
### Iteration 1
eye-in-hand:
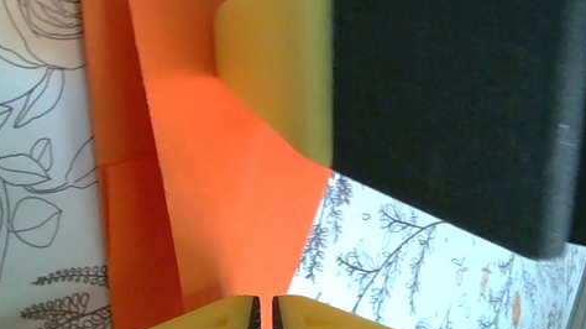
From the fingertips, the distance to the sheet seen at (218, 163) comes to 38 mm.

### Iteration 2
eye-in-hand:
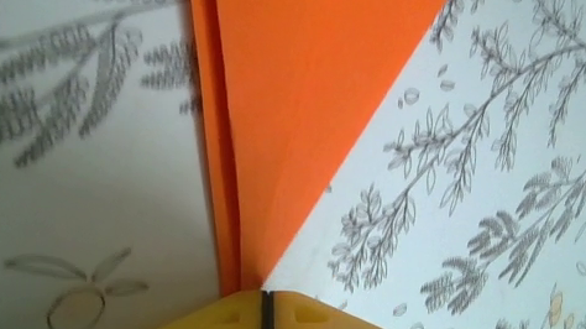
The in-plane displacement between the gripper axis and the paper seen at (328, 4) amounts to 12 mm to the right and 55 mm up.
